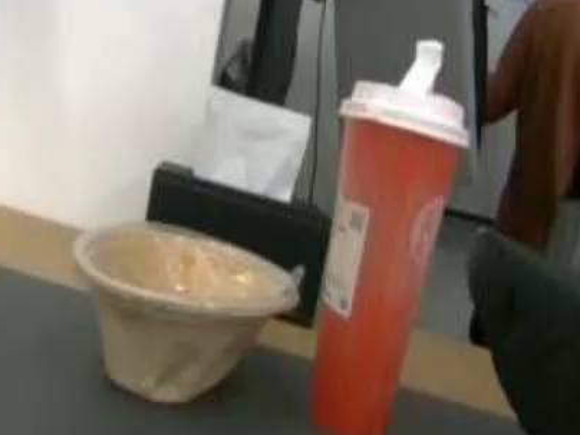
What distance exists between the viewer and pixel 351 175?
497mm

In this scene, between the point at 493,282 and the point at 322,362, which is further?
the point at 322,362

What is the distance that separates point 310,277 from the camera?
787 mm

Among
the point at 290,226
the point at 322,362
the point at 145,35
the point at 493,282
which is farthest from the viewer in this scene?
the point at 145,35

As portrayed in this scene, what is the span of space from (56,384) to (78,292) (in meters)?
0.200

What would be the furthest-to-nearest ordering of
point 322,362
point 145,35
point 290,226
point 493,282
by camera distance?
point 145,35
point 290,226
point 322,362
point 493,282

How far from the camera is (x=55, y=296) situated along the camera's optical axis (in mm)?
595

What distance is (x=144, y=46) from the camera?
0.904 meters

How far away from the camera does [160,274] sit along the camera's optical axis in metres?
0.555

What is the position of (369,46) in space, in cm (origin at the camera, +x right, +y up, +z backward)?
(21.8, 37.2, -213.2)

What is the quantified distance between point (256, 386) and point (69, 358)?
147mm

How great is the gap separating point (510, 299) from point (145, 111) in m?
0.826

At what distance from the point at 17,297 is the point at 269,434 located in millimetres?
242

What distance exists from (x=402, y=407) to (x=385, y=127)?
0.212m

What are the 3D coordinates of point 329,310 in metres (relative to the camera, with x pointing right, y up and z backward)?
(0.026, -0.050, -0.509)

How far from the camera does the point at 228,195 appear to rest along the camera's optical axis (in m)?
0.768

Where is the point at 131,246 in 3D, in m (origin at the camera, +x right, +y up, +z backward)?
(-0.123, -0.016, -0.528)

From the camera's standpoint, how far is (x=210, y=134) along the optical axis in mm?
822

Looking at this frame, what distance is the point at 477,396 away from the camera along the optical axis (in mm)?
709

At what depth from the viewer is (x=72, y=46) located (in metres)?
0.894

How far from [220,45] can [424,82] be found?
0.470 m

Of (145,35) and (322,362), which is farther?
(145,35)

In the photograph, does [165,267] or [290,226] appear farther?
[290,226]
